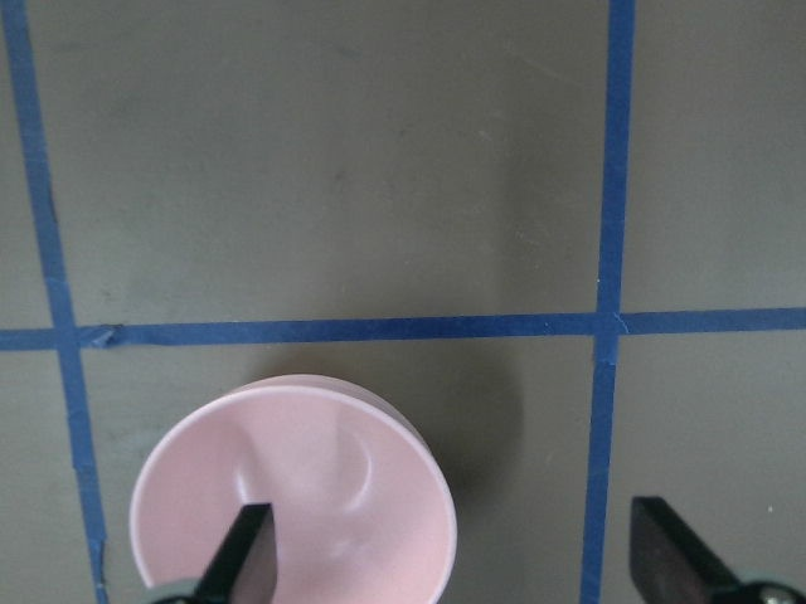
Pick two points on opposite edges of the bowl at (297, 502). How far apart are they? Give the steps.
True span ≈ 11.3 cm
Edges: (134, 489), (447, 489)
Apparent span = 447 − 134 = 313 px
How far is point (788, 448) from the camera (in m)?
0.264
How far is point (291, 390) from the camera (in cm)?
20.6
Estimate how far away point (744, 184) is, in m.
0.238
